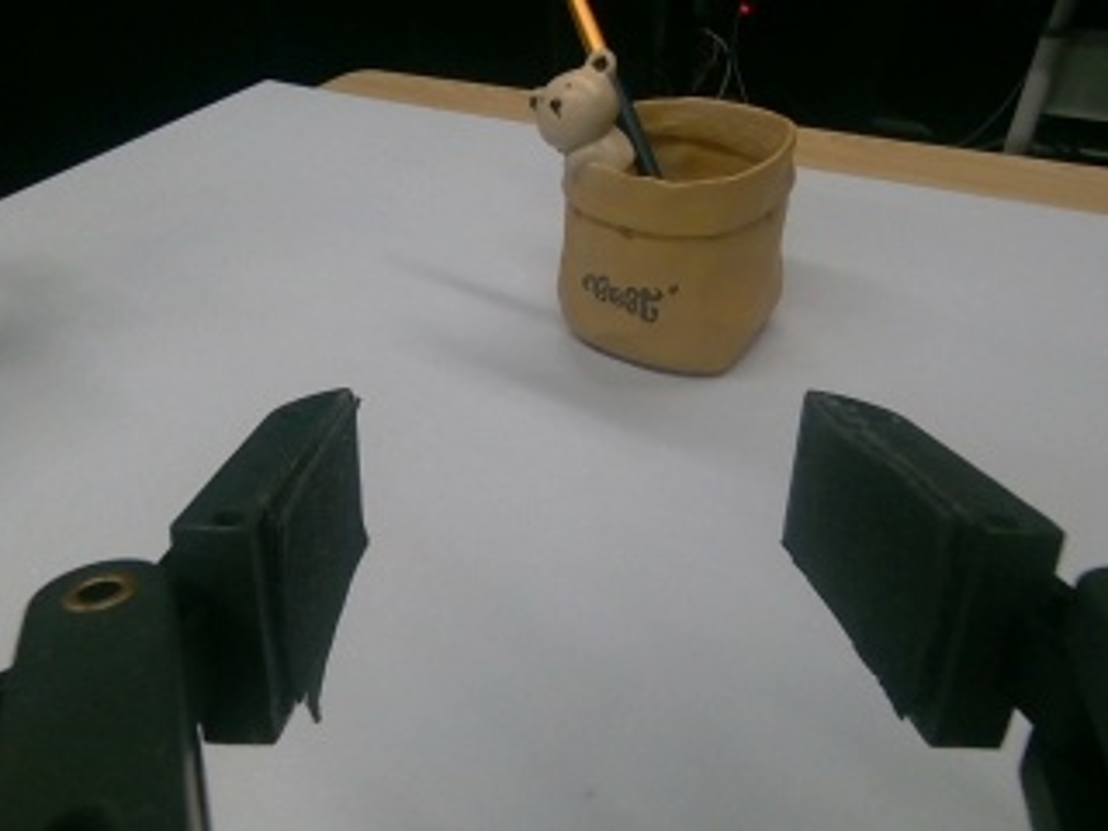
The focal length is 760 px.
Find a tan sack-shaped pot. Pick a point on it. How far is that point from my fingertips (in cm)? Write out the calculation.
Where the fingertips would meet: at (570, 459), depth ~ 11.2 cm
Tan sack-shaped pot: at (673, 237), depth ~ 24.1 cm
Forward = object depth - fingertip depth = 24.1 - 11.2 = 12.9 cm
Right of the fingertips ~ 4.3 cm
Down from the fingertips ~ -6.3 cm
Distance = sqrt(forward**2 + right**2 + down**2) = sqrt(12.9**2 + 4.3**2 + (-6.3)**2) = 15.0 cm
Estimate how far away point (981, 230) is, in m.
0.325
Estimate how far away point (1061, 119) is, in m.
1.343
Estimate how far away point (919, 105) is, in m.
1.578
